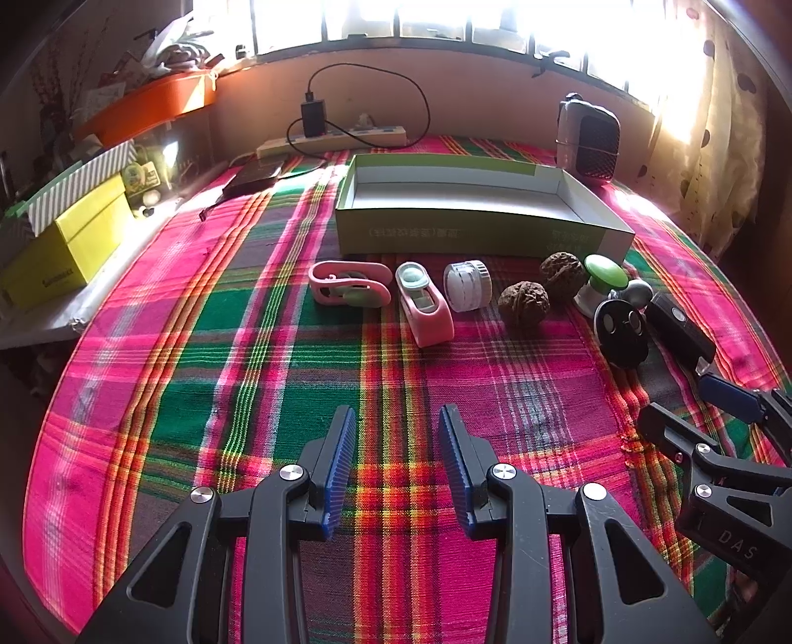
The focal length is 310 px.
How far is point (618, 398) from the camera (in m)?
0.130
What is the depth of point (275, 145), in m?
0.416
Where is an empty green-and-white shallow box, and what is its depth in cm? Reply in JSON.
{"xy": [475, 232], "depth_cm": 19.6}
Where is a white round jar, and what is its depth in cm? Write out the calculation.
Position in the image: (466, 286)
Edges: (462, 261), (472, 310)
Size in the image = sqrt((472 - 462)^2 + (310 - 261)^2) = 50 px
True size: about 2.7 cm
Depth = focal length * true size / size in the image = 310 * 2.7 / 50 = 16.7 cm
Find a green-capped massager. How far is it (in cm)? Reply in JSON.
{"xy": [605, 277], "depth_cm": 15.2}
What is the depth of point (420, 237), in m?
0.199
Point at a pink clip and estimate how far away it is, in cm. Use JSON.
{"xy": [348, 284], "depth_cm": 16.7}
